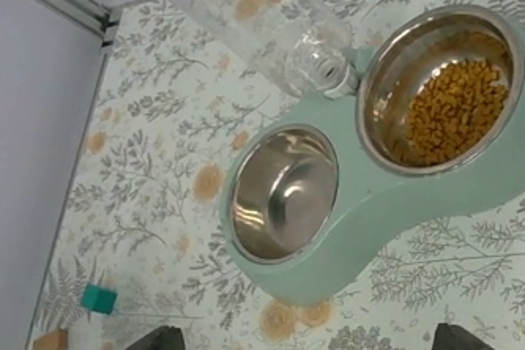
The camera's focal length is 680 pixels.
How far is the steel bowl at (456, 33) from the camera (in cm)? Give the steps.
Real span ≈ 13.3 cm
Opposite edges: (372, 158), (508, 22)
Apparent span = √((508 - 372)² + (158 - 22)²) = 192 px
Distance = focal length × real span / apparent span = 680 × 13.3 / 192 = 47.1 cm
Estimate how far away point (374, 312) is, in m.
0.54
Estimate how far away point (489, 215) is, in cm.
50.2
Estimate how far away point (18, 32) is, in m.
0.88
